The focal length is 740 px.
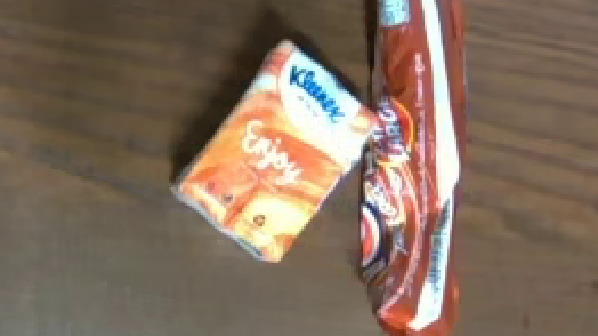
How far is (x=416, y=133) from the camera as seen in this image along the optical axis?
1.047ft

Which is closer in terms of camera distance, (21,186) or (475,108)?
(21,186)

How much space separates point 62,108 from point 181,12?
0.214 feet

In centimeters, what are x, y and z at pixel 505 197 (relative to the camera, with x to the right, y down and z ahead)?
(9.0, 1.5, 35.0)

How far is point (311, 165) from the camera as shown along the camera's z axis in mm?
299

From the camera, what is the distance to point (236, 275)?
0.312m

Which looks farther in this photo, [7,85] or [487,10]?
[487,10]

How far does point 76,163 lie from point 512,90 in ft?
0.647

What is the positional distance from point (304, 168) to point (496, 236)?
0.336 feet

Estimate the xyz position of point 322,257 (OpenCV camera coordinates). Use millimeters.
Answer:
(9, 39, 323)

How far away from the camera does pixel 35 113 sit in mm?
299

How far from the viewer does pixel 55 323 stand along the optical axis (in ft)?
0.948

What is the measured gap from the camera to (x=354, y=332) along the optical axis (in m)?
0.322

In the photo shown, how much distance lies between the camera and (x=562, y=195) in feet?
1.172

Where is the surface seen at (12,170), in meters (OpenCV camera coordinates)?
(-0.118, 0.000, 0.293)

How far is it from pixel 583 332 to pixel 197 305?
0.177 m

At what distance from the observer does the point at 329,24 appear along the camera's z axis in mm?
339

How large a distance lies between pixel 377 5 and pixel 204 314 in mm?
148

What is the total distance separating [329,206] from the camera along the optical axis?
1.074ft

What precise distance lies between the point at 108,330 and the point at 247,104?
0.108 meters

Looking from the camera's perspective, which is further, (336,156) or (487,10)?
(487,10)
